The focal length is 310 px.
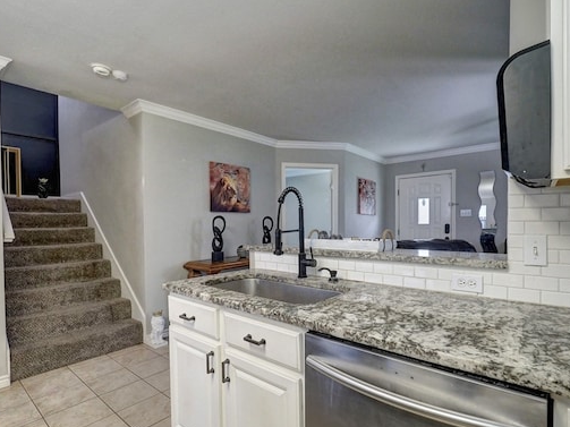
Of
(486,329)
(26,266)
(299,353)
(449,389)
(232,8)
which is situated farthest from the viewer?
(26,266)

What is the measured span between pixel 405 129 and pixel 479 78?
1.50m

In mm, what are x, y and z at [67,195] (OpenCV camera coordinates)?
(-3237, -249, 4761)

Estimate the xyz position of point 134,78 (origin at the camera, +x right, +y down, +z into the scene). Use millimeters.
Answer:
(-1221, -1085, 2643)

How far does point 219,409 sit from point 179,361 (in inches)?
13.6

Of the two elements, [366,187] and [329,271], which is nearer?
[329,271]

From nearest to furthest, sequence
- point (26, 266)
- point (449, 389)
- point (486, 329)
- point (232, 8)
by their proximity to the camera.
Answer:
point (449, 389) → point (486, 329) → point (232, 8) → point (26, 266)

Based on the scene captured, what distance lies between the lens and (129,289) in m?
3.30

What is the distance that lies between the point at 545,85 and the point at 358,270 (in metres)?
1.04

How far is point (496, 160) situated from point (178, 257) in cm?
485

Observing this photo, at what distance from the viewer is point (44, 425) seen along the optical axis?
182cm

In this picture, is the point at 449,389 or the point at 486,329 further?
the point at 486,329

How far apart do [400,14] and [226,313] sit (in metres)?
1.88

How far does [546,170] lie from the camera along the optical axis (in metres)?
0.89

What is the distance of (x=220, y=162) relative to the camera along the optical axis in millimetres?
3838

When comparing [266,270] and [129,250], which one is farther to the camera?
[129,250]

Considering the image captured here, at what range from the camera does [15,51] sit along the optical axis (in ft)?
7.32

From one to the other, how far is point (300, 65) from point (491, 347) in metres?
2.27

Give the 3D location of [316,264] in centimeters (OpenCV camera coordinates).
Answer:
(18, 29, 170)

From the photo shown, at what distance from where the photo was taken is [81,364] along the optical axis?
2643 mm

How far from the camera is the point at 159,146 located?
10.7 feet

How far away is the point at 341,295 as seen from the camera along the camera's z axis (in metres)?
1.34

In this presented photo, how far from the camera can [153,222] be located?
3.18 metres
